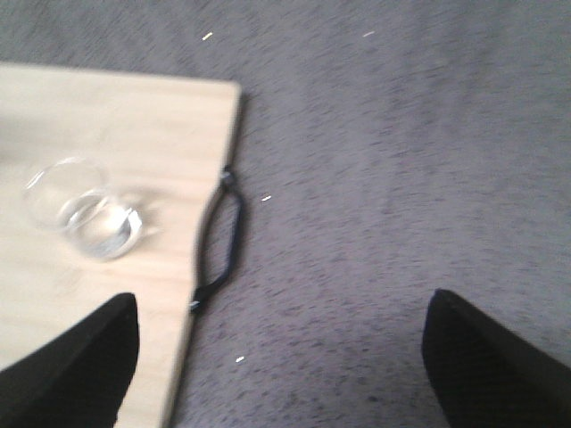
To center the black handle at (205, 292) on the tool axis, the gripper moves 53 millimetres left and 84 millimetres down.
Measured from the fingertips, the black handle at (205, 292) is 181 millimetres away.
